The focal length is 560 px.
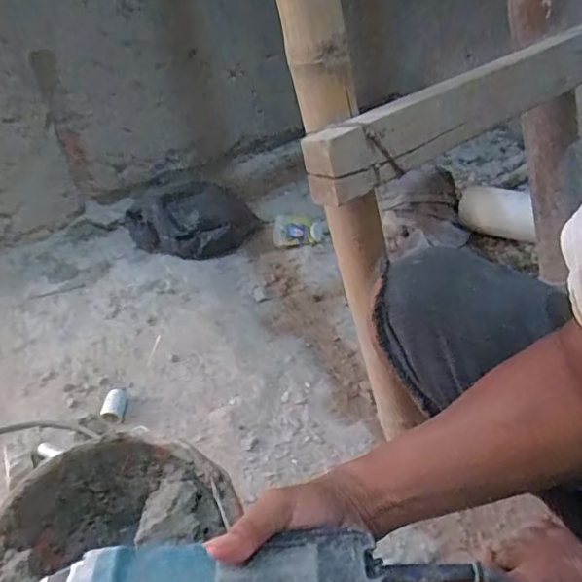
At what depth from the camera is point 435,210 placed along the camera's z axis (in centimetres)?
100.6

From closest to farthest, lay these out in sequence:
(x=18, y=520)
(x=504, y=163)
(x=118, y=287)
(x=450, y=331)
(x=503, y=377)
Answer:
(x=503, y=377), (x=450, y=331), (x=18, y=520), (x=118, y=287), (x=504, y=163)

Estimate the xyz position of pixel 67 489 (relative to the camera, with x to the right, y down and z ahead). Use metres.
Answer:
(-0.230, 0.204, 0.581)

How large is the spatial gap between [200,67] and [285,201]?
324mm

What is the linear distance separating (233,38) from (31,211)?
0.536 meters

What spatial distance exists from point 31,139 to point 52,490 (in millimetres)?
740

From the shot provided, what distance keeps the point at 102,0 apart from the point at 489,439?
102.1 centimetres

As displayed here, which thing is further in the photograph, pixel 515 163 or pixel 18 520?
pixel 515 163

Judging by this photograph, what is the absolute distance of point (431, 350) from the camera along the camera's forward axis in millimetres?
450

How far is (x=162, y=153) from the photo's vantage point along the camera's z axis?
122.0 cm

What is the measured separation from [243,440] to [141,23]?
2.643 ft

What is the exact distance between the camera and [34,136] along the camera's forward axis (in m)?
1.067

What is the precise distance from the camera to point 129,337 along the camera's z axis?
36.17 inches

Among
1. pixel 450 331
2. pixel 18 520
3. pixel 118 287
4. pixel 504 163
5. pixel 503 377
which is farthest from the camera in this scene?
pixel 504 163

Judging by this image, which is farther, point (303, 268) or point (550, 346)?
point (303, 268)

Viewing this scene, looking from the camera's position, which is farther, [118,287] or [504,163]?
[504,163]

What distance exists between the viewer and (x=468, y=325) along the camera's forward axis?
1.482 feet

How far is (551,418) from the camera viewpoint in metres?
0.378

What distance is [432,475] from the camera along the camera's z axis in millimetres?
400

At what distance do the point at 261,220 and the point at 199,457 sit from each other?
0.709m

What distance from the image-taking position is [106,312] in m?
0.979

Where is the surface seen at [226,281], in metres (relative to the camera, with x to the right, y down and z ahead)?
(-0.119, -0.017, 1.038)

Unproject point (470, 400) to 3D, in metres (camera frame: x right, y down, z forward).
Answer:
(0.133, 0.081, 0.417)
